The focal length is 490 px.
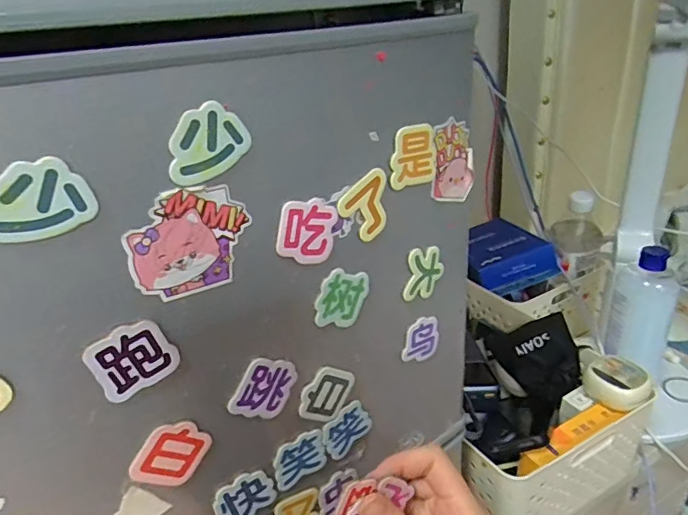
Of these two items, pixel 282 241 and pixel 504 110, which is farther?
pixel 504 110

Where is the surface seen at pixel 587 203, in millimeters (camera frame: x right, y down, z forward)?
(332, -73, 669)

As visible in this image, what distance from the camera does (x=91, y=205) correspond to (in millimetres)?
186

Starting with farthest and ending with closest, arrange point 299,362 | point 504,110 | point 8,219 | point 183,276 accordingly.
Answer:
point 504,110, point 299,362, point 183,276, point 8,219

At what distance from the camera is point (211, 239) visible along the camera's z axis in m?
0.219

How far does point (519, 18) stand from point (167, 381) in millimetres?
894

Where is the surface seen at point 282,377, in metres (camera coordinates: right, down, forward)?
(-0.033, 0.064, 0.264)

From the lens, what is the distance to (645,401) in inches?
18.85

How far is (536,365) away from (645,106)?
1.058 feet

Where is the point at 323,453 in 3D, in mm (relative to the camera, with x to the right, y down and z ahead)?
(-12, 121, 303)

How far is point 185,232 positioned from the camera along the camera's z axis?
0.211 meters

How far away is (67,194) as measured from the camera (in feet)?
0.590

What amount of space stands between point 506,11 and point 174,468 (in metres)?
0.952

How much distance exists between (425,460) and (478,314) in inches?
17.27

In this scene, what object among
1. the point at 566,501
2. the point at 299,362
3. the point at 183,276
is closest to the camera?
the point at 183,276

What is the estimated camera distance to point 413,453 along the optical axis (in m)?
0.296

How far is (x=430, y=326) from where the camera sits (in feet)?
1.076

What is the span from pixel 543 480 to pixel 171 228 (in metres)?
0.400

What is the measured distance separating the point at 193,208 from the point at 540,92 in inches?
33.42

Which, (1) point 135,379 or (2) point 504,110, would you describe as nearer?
(1) point 135,379

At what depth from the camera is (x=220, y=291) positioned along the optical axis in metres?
0.230

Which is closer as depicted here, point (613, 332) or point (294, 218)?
point (294, 218)

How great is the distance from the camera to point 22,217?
0.174 meters
